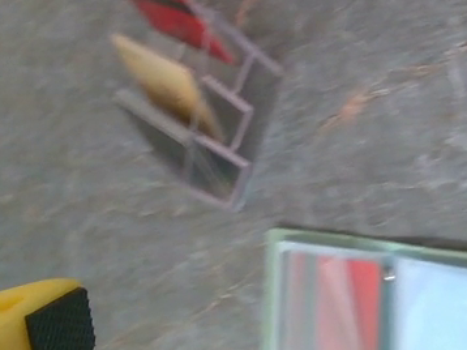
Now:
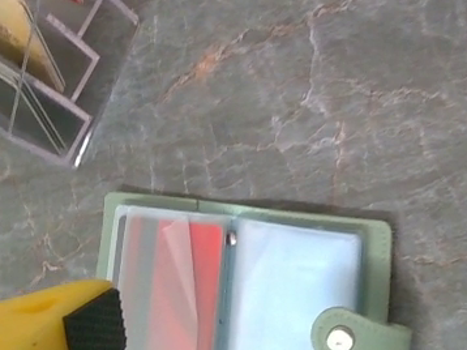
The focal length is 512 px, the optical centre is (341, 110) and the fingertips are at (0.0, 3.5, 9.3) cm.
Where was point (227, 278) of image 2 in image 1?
[387, 312]
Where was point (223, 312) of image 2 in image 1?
[386, 346]
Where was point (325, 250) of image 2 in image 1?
out of view
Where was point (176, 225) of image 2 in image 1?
[335, 261]
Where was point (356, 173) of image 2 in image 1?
out of view
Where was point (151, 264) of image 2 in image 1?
[314, 296]
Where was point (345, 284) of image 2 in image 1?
out of view
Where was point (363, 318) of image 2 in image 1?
out of view
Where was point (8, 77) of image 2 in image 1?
[178, 137]
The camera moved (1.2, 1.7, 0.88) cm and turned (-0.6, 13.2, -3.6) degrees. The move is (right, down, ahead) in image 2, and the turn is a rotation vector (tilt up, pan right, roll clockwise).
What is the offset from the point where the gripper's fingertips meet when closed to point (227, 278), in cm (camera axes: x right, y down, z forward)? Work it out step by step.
Match in image 1: (387, 312)
Lens distortion: small
Without the rotation = (387, 312) rotated by (0.6, -13.2, 3.6) degrees = (256, 306)
Parallax in x = 256 - 227 = 29 px
Pixels from centre = 256 - 341 = -85 px
Depth = (focal length · move right - pixels from centre · move ahead) / parallax = (512 · 1.2 - (-85) · 0.88) / 29 = (614.4 - (-74.8)) / 29 = 689.2 / 29 = 23.8 cm
Right of the camera = (x - centre x) · depth / focal length = (227 - 341) · 23.8 / 512 = -5.3 cm
Down from the camera = (y - centre y) · depth / focal length = (278 - 110) · 23.8 / 512 = 7.8 cm
Offset = (right, down, depth) - fingertips = (-5.3, 7.8, 23.8) - (0.0, 3.5, 9.3) = (-5.3, 4.3, 14.5) cm
Between the fingers? no
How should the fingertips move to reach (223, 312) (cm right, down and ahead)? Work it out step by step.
Match in image 1: (386, 346)
Lens distortion: small
Without the rotation = (386, 346) rotated by (0.6, -13.2, 3.6) degrees = (253, 340)
Parallax in x = 253 - 223 = 30 px
Pixels from centre = 253 - 341 = -88 px
Depth = (focal length · move right - pixels from centre · move ahead) / parallax = (512 · 1.2 - (-88) · 0.88) / 30 = (614.4 - (-77.44)) / 30 = 691.84 / 30 = 23.1 cm
Right of the camera = (x - centre x) · depth / focal length = (223 - 341) · 23.1 / 512 = -5.3 cm
Down from the camera = (y - centre y) · depth / focal length = (312 - 110) · 23.1 / 512 = 9.1 cm
Offset = (right, down, depth) - fingertips = (-5.3, 9.1, 23.1) - (0.0, 3.5, 9.3) = (-5.3, 5.6, 13.8) cm
Between the fingers? no
